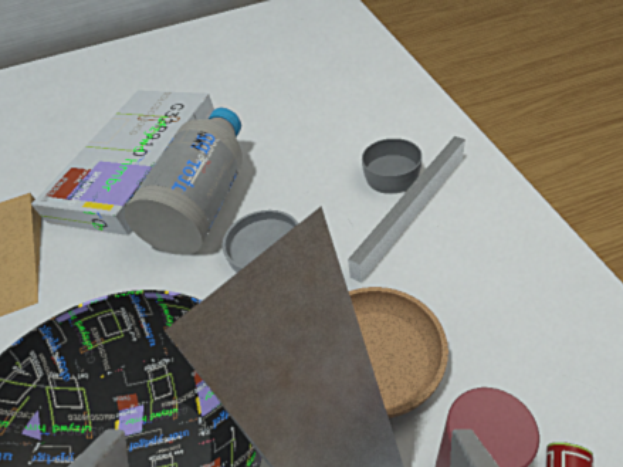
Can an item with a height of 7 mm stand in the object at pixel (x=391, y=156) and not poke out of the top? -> Yes
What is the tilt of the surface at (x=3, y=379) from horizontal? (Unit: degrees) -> About 69 degrees
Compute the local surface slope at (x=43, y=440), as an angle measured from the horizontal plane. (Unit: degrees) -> About 44 degrees
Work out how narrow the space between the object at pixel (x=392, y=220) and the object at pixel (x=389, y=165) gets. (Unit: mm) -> About 7 mm
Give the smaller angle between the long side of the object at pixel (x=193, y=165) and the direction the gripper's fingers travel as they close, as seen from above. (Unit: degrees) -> About 77 degrees
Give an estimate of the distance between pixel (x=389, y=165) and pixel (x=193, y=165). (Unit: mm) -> About 165 mm
